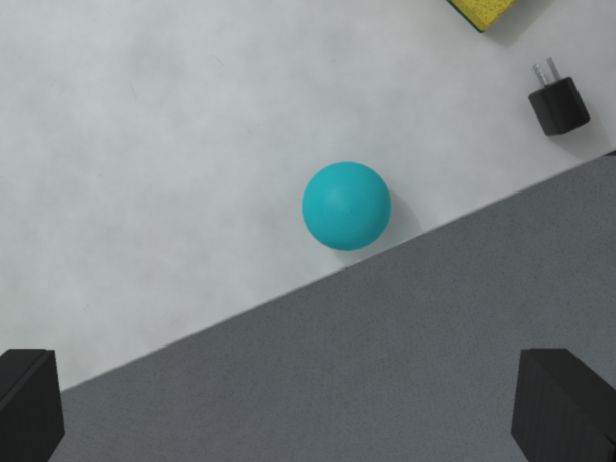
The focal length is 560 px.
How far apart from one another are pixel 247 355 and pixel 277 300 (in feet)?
0.419

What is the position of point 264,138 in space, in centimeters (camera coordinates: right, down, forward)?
(-3.5, -7.4, 45.0)

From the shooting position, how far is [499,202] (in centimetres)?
105.2

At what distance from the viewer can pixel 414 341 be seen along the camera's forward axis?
1.092 m

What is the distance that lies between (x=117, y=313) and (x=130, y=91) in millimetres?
186

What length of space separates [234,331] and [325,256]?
2.271 ft

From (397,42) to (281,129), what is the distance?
0.112 metres

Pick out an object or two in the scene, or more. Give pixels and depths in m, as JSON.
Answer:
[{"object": "plug", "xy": [557, 102], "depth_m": 0.399}, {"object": "ball", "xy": [347, 206], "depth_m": 0.387}]

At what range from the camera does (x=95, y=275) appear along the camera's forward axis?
1.547ft

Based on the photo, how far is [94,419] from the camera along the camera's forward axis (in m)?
1.147

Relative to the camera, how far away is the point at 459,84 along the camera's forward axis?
438mm

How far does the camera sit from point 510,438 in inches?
43.51

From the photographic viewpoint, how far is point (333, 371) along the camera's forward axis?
3.634 feet

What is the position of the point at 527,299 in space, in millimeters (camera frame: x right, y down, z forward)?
(413, 129, 1071)

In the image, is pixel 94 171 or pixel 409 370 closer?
pixel 94 171

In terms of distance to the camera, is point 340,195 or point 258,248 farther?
point 258,248

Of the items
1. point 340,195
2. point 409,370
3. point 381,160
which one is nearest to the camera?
point 340,195

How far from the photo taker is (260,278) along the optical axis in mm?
464
